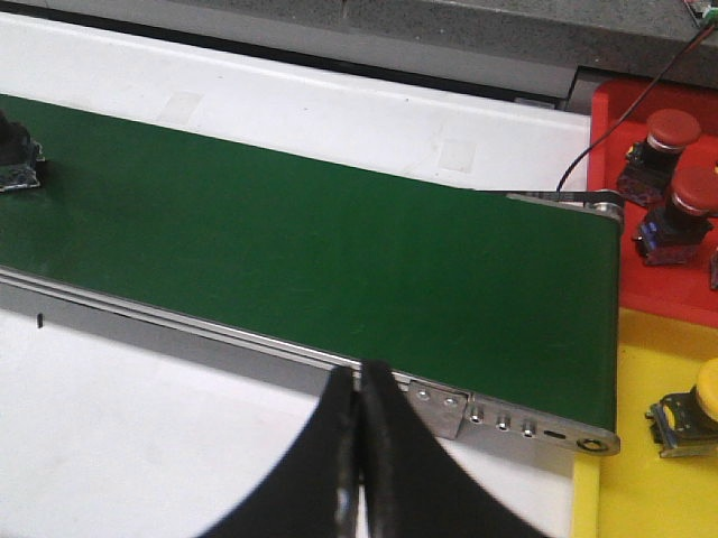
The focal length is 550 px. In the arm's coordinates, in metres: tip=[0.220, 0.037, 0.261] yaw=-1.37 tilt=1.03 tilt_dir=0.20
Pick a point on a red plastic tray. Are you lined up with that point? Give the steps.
Red plastic tray: at (677, 291)
Where the gripper would land if lowered vertically: below the image
Offset right in the image ≈ 0.232 m
Offset up in the image ≈ 0.188 m
Image right, in the arm's axes = (cos(yaw), sin(yaw)) = (cos(-1.37), sin(-1.37)) = (0.199, -0.980)
Image up, in the arm's axes = (-sin(yaw), cos(yaw)) = (0.980, 0.199)
Move = offset right × image right + offset up × image up = 0.232 × (0.199, -0.980) + 0.188 × (0.980, 0.199) = (0.230, -0.190) m
Goal = tip + move = (0.220, 0.037) + (0.230, -0.190) = (0.450, -0.153) m
Length of the move = √(0.230² + (-0.190)²) = 0.298 m
Lined up (within 0.02 m)? 0.298 ≥ 0.02, so no
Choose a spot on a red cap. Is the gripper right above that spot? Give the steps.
Red cap: at (674, 128)
Where the gripper would land if lowered vertically: below the image
Offset right in the image ≈ 0.231 m
Offset up in the image ≈ 0.281 m
Image right, in the arm's axes = (cos(yaw), sin(yaw)) = (cos(-1.37), sin(-1.37)) = (0.199, -0.980)
Image up, in the arm's axes = (-sin(yaw), cos(yaw)) = (0.980, 0.199)
Move = offset right × image right + offset up × image up = 0.231 × (0.199, -0.980) + 0.281 × (0.980, 0.199) = (0.321, -0.170) m
Goal = tip + move = (0.220, 0.037) + (0.321, -0.170) = (0.541, -0.133) m
Length of the move = √(0.321² + (-0.170)²) = 0.363 m
Lined up (within 0.02 m)? 0.363 ≥ 0.02, so no
